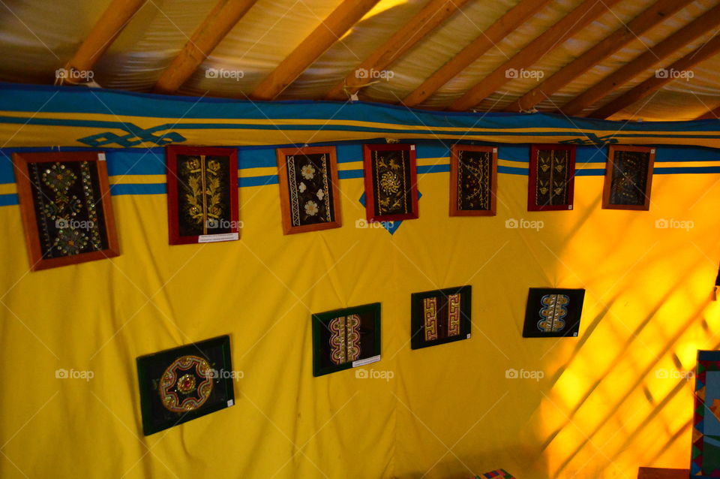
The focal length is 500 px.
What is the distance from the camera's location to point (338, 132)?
9.65 feet

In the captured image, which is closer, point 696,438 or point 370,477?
point 370,477

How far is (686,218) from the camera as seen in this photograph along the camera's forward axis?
4.04 meters

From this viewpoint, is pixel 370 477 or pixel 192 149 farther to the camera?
pixel 370 477

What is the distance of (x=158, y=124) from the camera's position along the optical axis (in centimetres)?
236

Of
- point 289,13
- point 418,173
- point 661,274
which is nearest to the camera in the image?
point 289,13

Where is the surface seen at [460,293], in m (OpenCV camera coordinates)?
(0.72, 0.39, 3.61)

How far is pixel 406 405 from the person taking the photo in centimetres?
353

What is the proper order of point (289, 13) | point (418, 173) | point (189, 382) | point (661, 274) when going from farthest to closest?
point (661, 274)
point (418, 173)
point (189, 382)
point (289, 13)

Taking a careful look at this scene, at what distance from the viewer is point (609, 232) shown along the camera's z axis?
3.94m

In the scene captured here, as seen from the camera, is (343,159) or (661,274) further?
(661,274)

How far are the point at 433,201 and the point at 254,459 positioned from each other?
6.43 feet

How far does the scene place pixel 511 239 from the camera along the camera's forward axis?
146 inches

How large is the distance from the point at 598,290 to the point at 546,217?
78 centimetres

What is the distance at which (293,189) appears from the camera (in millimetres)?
2879

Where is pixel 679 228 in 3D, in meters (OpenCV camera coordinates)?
(2.58, -0.09, 4.05)

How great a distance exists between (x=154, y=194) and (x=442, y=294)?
6.57 ft

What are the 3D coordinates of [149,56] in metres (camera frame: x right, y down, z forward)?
(-0.93, -0.81, 2.22)

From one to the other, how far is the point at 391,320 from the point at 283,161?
131 cm

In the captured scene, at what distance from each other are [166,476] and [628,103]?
3.80 metres

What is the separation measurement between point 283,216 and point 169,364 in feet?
3.25

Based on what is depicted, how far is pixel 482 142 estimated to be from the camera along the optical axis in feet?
11.5

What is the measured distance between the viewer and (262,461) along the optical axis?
9.72 ft
